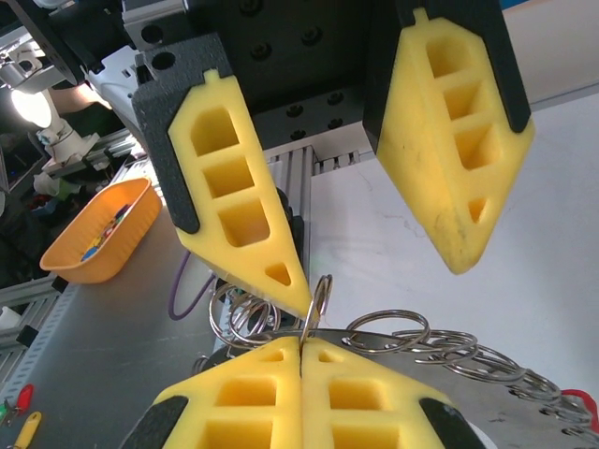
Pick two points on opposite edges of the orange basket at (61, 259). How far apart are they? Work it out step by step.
Actual span ~ 23.0 cm
Opposite edges: (66, 279), (151, 183)
Apparent span = sqrt((151 - 66)**2 + (279 - 183)**2) = 128 px
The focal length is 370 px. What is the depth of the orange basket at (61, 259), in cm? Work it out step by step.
Depth = focal length * actual span / apparent span = 370 * 23.0 / 128 = 66.5 cm
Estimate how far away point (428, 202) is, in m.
0.11
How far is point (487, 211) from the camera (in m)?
0.09
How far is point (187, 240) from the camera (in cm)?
8.8
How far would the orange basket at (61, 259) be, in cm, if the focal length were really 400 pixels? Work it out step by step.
Depth = focal length * actual span / apparent span = 400 * 23.0 / 128 = 71.9 cm
